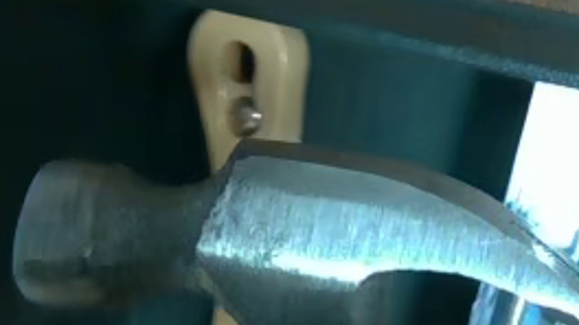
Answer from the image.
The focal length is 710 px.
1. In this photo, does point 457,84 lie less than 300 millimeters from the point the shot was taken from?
yes
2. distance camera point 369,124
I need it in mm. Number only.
172
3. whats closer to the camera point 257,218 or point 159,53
point 257,218
